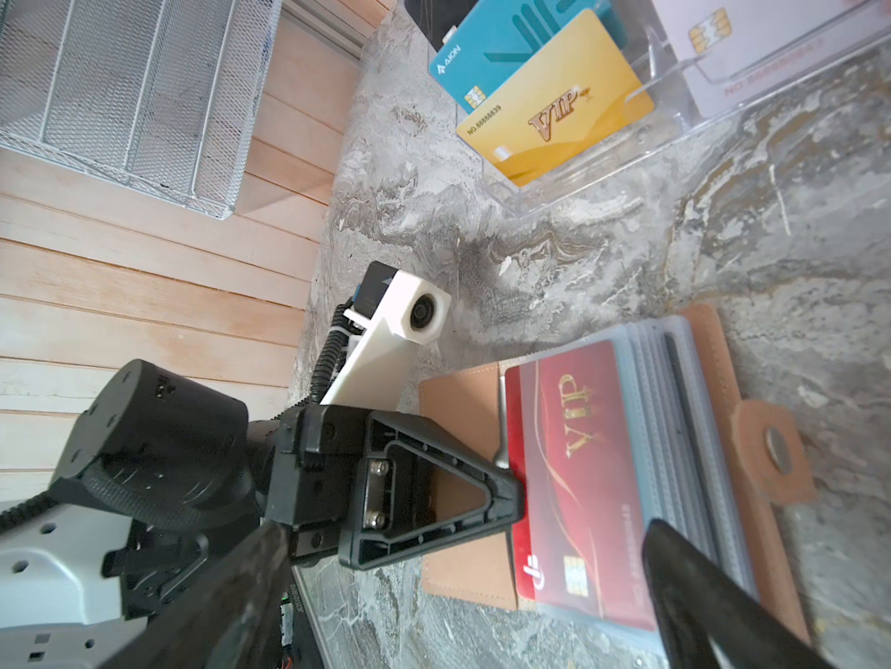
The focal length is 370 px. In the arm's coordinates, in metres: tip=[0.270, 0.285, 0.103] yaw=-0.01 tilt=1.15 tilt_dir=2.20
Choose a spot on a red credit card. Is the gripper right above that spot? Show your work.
Red credit card: at (578, 535)
Spot straight below the gripper: (593, 523)
Offset right in the picture ≈ -0.008 m
Offset up in the picture ≈ -0.004 m
Picture right, in the arm's axes = (cos(yaw), sin(yaw)) = (cos(-0.01), sin(-0.01)) = (1.000, -0.010)
Picture up, in the arm's axes = (-sin(yaw), cos(yaw)) = (0.010, 1.000)
Move = offset right × picture right + offset up × picture up = -0.008 × (1.000, -0.010) + (-0.004) × (0.010, 1.000) = (-0.008, -0.004) m
Target = tip + move = (0.270, 0.285) + (-0.008, -0.004) = (0.262, 0.281) m
Distance to move = √((-0.008)² + (-0.004)²) = 0.009 m
Lined up (within 0.02 m)? 0.009 < 0.02, so yes
